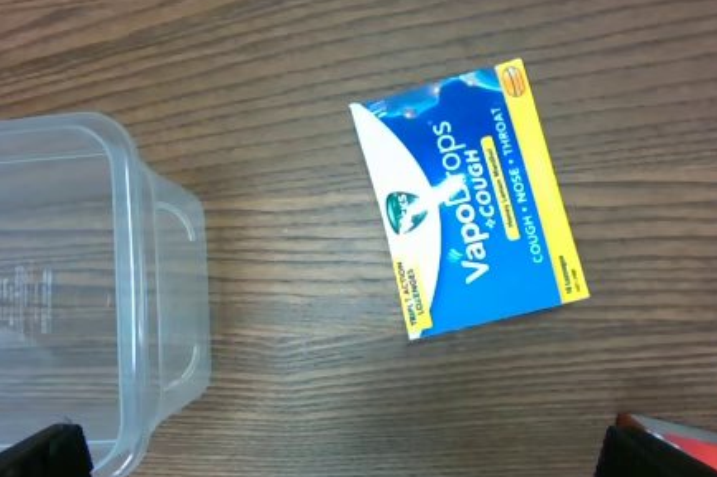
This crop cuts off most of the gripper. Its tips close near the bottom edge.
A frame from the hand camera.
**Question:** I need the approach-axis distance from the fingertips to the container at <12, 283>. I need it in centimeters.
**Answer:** 19.4 cm

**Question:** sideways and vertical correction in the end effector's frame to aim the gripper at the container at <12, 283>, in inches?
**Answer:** left by 7.2 in, then down by 2.6 in

